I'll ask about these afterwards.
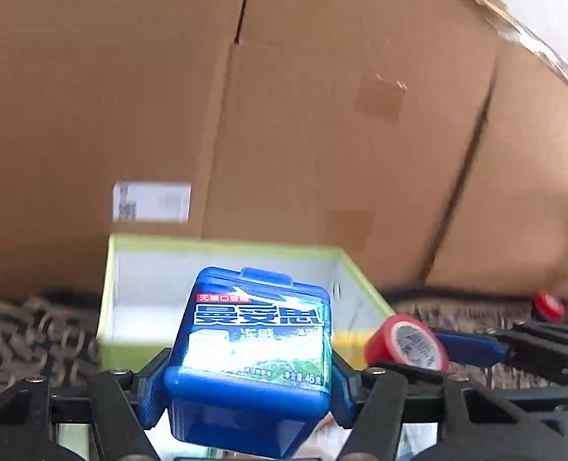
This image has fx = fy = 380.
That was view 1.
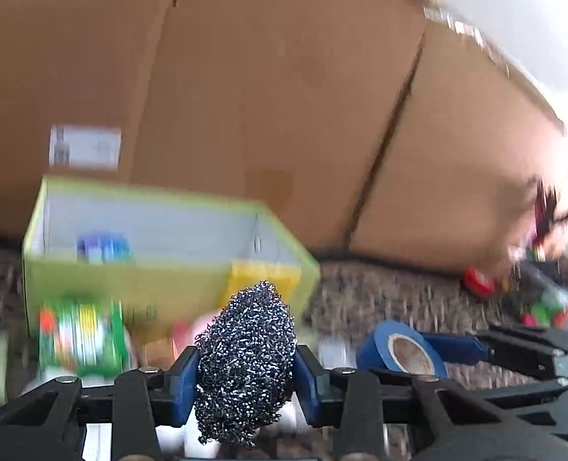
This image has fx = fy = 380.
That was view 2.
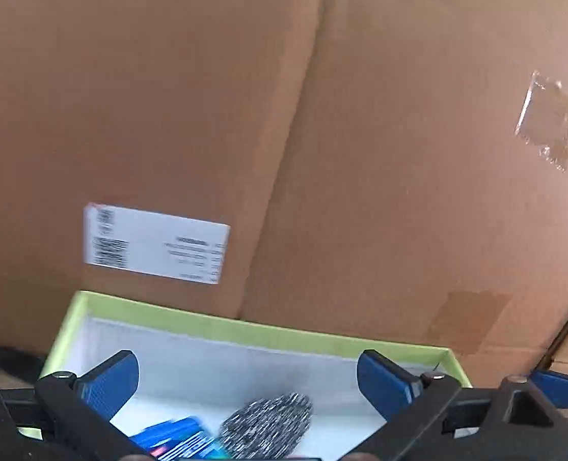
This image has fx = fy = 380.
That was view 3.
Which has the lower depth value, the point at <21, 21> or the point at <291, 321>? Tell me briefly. The point at <21, 21> is closer to the camera.
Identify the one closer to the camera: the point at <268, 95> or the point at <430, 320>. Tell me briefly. The point at <268, 95> is closer.
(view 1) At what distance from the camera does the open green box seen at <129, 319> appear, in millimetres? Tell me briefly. Close to 399 mm.
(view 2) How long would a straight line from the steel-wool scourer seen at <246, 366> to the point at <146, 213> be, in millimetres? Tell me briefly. That's roughly 336 mm.
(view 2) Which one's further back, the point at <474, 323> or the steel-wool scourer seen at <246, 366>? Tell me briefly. The more distant is the point at <474, 323>.
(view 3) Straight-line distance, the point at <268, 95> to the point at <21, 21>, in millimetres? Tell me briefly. Close to 138 mm.
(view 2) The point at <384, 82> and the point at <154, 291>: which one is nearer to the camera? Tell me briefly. The closer one is the point at <154, 291>.
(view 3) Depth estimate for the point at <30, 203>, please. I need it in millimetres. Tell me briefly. 188 mm, roughly.
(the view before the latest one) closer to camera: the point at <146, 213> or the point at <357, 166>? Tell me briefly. The point at <146, 213> is nearer the lens.
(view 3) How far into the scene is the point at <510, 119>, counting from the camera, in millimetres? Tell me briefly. 187 mm.
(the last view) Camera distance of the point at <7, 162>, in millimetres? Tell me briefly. Its depth is about 175 mm.
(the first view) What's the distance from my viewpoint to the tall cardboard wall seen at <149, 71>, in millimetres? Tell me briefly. Roughly 314 mm from the viewpoint.
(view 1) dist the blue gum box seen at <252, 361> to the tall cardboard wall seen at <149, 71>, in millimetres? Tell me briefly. 301 mm or so.
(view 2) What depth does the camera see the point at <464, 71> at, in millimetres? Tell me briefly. About 524 mm.
